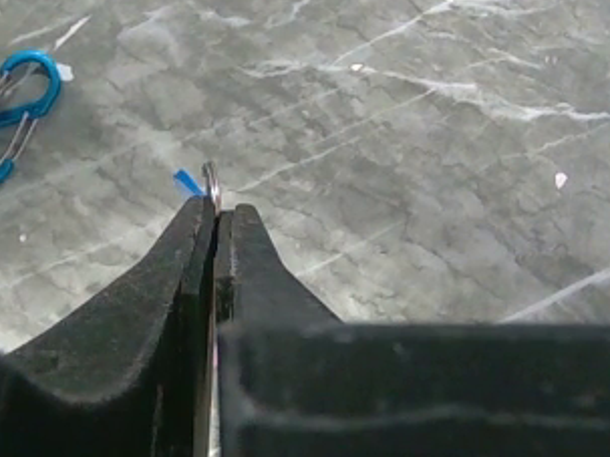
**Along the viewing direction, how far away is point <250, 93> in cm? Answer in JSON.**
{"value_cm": 27.6}

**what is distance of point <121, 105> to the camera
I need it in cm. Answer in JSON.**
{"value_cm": 27.5}

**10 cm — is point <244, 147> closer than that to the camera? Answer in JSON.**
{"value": false}

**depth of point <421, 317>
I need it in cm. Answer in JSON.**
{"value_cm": 26.9}

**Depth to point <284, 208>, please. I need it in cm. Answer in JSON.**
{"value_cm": 27.2}

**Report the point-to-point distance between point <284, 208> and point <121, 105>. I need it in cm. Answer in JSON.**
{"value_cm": 6.8}

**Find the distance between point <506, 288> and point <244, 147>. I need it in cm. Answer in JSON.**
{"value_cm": 9.9}

